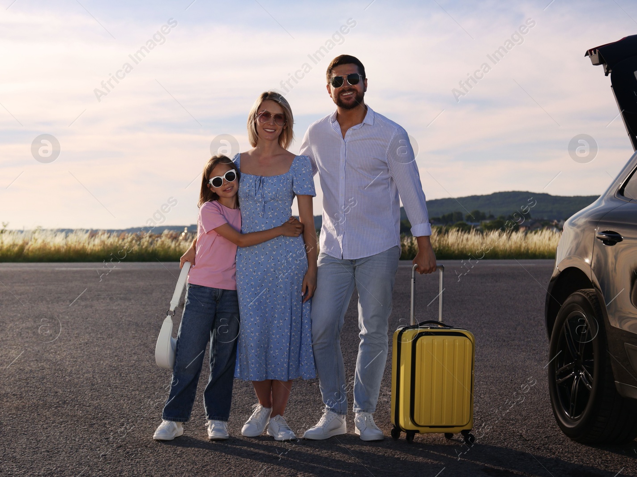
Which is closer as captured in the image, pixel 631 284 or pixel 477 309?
pixel 631 284

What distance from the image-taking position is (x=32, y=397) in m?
4.87

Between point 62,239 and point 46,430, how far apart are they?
56.0 feet

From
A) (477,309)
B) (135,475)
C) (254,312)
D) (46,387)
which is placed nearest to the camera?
(135,475)

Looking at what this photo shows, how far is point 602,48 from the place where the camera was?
4.25m

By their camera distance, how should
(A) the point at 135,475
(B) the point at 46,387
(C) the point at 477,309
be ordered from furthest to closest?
(C) the point at 477,309
(B) the point at 46,387
(A) the point at 135,475

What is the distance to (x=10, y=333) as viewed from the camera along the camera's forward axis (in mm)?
7368

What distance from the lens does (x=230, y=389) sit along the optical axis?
4.18m

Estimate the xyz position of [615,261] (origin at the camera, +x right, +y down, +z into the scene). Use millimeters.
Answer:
(1572, 121, 3616)

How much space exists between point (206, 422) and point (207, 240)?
1193 millimetres

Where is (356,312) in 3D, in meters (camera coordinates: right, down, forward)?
(0.49, 0.96, 8.85)

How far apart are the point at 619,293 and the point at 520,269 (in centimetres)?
1200

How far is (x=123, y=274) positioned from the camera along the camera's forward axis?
13.4 m

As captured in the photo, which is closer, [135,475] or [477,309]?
[135,475]

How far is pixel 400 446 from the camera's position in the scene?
3.89 metres

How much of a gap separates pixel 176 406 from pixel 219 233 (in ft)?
3.49

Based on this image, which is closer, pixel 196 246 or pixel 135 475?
pixel 135 475

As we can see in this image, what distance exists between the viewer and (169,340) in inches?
159

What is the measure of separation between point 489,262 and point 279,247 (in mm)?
14159

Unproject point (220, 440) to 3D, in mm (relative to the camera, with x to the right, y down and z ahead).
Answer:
(-576, 1183, 3985)

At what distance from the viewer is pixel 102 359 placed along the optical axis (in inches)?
241

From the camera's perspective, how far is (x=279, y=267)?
413 cm

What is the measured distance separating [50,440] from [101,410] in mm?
642
